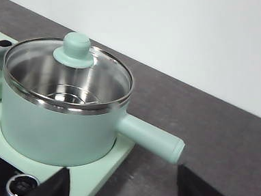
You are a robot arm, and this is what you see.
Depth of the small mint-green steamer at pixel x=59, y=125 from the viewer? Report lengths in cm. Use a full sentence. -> Looking through the camera, the small mint-green steamer at pixel x=59, y=125 is about 32.5 cm away.
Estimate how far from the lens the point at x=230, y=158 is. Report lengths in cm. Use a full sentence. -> Looking through the camera, the point at x=230, y=158 is about 55.5 cm away.
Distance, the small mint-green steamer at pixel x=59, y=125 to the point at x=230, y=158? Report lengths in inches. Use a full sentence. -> The small mint-green steamer at pixel x=59, y=125 and the point at x=230, y=158 sit about 13.8 in from each other.
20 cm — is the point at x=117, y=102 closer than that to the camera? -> No.
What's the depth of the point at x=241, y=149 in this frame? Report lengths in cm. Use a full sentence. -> The point at x=241, y=149 sits 58.9 cm from the camera.
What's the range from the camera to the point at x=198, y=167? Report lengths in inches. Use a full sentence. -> The point at x=198, y=167 has a depth from the camera of 20.2 in.
